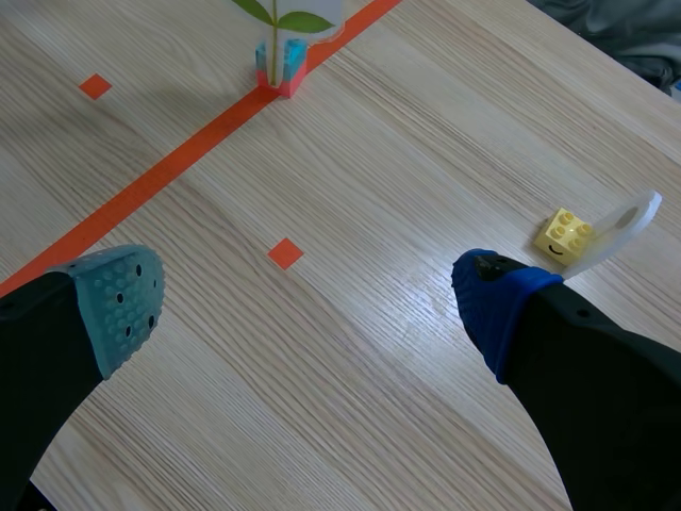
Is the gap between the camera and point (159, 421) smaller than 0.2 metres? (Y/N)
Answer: N
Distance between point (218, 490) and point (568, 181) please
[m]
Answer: 0.377 metres
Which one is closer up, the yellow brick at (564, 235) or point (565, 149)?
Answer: the yellow brick at (564, 235)
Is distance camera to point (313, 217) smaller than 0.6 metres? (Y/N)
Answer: Y
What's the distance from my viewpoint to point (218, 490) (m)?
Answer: 0.256 metres
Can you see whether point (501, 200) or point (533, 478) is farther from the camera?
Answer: point (501, 200)
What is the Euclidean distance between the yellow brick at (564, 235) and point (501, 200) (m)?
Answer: 0.059 metres
